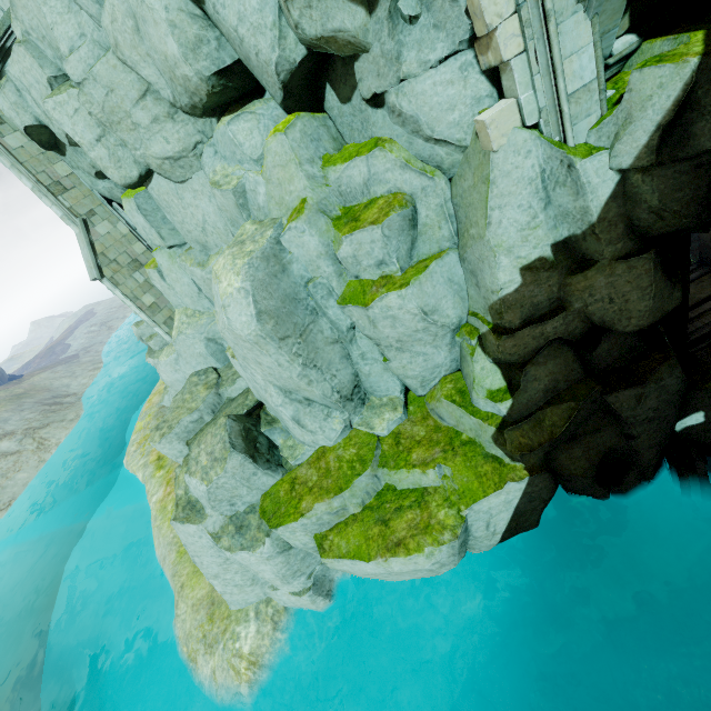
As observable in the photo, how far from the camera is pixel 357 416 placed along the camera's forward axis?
30.2 feet

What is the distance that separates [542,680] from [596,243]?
8.39 meters

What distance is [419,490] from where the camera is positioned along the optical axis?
8.13 m

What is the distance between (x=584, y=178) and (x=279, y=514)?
29.1 feet

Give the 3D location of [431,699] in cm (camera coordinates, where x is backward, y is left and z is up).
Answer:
(-782, -167, -756)

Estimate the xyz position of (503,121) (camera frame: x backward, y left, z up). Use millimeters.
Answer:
(-5000, -2086, 3289)

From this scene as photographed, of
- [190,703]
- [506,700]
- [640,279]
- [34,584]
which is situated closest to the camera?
[640,279]

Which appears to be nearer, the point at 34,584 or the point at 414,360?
the point at 414,360

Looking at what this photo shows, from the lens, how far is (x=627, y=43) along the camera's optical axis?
487 centimetres

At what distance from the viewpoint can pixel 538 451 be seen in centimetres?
712

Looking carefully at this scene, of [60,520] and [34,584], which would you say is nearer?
[34,584]

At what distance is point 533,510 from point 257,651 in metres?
8.32

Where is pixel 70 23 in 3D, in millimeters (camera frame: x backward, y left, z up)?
(-7512, 6021, 7007)

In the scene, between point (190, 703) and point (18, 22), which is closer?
point (18, 22)

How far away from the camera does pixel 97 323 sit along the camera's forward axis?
5809 centimetres

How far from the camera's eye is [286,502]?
28.4ft

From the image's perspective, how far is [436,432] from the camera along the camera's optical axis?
28.0 feet

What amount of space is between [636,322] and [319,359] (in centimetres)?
619

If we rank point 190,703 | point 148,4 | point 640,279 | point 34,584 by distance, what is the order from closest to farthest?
point 640,279
point 148,4
point 190,703
point 34,584

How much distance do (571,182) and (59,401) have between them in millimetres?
47018

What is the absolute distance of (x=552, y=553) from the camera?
8.56 meters

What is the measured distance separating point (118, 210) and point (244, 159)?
8.78 meters

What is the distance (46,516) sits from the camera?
2614 centimetres
